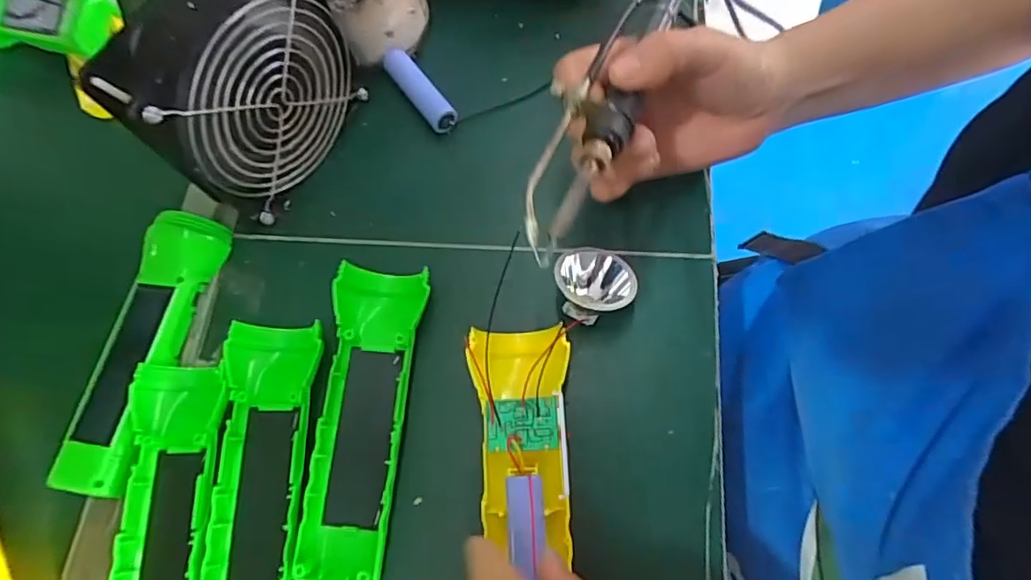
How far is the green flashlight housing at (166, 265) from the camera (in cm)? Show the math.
Edge pixels: (197, 214), (83, 495)
Actual span: about 17.2 cm
Span in pixels = sqrt((197 - 83)^2 + (495 - 214)^2) = 303 px
Focal length: about 560 px
Distance from the camera = focal length * actual span / span in pixels = 560 * 17.2 / 303 = 31.8 cm
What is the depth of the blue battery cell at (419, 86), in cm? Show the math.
Edge pixels: (388, 51), (451, 129)
Actual span: about 6.7 cm
Span in pixels = sqrt((451 - 388)^2 + (129 - 51)^2) = 100 px
Distance from the camera = focal length * actual span / span in pixels = 560 * 6.7 / 100 = 37.5 cm
